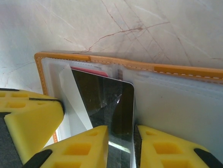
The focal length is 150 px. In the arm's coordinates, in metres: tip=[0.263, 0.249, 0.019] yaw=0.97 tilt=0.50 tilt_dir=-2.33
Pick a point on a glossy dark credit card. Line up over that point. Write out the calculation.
Glossy dark credit card: at (109, 98)
Spot straight below the gripper: (121, 133)
Error right in the image ≈ -0.008 m
Error up in the image ≈ 0.022 m
Image right, in the arm's axes = (cos(yaw), sin(yaw)) = (cos(0.97), sin(0.97)) = (0.565, 0.825)
Image up, in the arm's axes = (-sin(yaw), cos(yaw)) = (-0.825, 0.565)
Move = error right × image right + error up × image up = -0.008 × (0.565, 0.825) + 0.022 × (-0.825, 0.565) = (-0.023, 0.006) m
Goal = tip + move = (0.263, 0.249) + (-0.023, 0.006) = (0.240, 0.255) m
Distance to move = √((-0.023)² + 0.006²) = 0.024 m
Lined up before the move (within 0.02 m)? 0.024 ≥ 0.02, so no
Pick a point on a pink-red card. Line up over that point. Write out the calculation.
Pink-red card: at (93, 71)
Spot straight below the gripper: (121, 133)
Error right in the image ≈ -0.020 m
Error up in the image ≈ 0.037 m
Image right, in the arm's axes = (cos(yaw), sin(yaw)) = (cos(0.97), sin(0.97)) = (0.565, 0.825)
Image up, in the arm's axes = (-sin(yaw), cos(yaw)) = (-0.825, 0.565)
Move = error right × image right + error up × image up = -0.020 × (0.565, 0.825) + 0.037 × (-0.825, 0.565) = (-0.042, 0.004) m
Goal = tip + move = (0.263, 0.249) + (-0.042, 0.004) = (0.221, 0.253) m
Distance to move = √((-0.042)² + 0.004²) = 0.042 m
Lined up before the move (within 0.02 m)? 0.042 ≥ 0.02, so no
